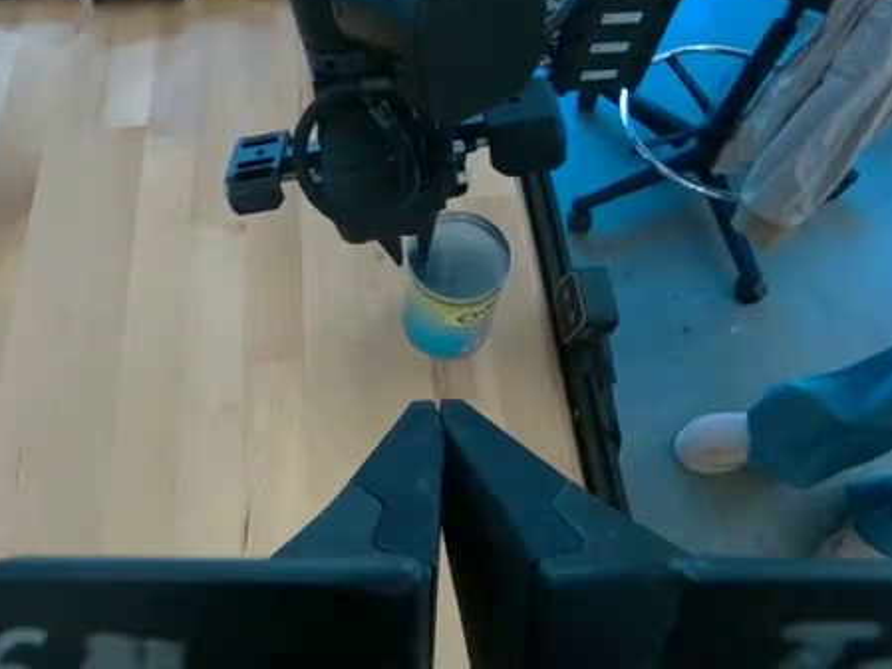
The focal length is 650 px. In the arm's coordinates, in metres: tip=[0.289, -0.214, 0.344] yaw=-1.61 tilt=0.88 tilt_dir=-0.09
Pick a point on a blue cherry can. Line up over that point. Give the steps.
Blue cherry can: at (455, 290)
Spot straight below the gripper: (359, 624)
Error right in the image ≈ 0.057 m
Error up in the image ≈ 0.185 m
Image right, in the arm's axes = (cos(yaw), sin(yaw)) = (cos(-1.61), sin(-1.61)) = (-0.039, -0.999)
Image up, in the arm's axes = (-sin(yaw), cos(yaw)) = (0.999, -0.039)
Move = error right * image right + error up * image up = 0.057 * (-0.039, -0.999) + 0.185 * (0.999, -0.039) = (0.183, -0.064) m
Goal = tip + move = (0.289, -0.214) + (0.183, -0.064) = (0.472, -0.278) m
Distance to move = sqrt(0.183^2 + (-0.064)^2) = 0.194 m
Lined up before moving (within 0.02 m)? 0.194 >= 0.02, so no
